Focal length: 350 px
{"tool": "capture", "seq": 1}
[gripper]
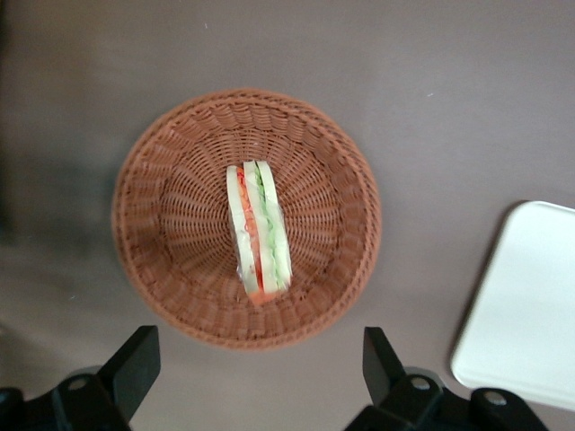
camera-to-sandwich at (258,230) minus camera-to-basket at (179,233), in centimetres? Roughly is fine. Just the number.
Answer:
-8
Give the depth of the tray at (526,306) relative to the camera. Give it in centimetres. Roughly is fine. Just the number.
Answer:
46
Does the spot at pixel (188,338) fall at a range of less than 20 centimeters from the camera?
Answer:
No
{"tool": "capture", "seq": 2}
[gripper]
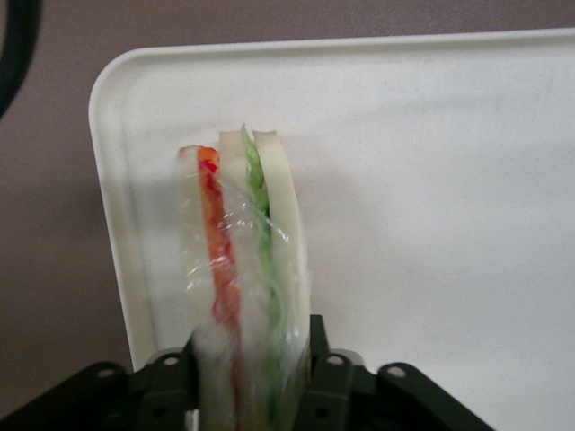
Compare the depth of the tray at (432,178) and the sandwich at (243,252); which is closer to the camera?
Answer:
sandwich
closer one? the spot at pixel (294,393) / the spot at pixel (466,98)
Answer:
spot at pixel (294,393)
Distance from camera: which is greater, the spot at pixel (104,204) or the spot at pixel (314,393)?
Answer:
spot at pixel (104,204)
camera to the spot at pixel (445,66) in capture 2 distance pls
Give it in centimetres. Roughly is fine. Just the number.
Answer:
18
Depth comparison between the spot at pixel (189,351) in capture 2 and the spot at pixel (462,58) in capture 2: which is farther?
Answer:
spot at pixel (462,58) in capture 2
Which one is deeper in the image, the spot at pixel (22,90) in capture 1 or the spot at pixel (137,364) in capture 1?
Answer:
spot at pixel (22,90) in capture 1
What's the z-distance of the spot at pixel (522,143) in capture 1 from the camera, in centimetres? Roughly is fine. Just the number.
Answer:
42
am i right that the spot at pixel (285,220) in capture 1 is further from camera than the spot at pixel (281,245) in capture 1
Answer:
Yes
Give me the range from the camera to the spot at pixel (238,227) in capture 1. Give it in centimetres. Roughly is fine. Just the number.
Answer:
34
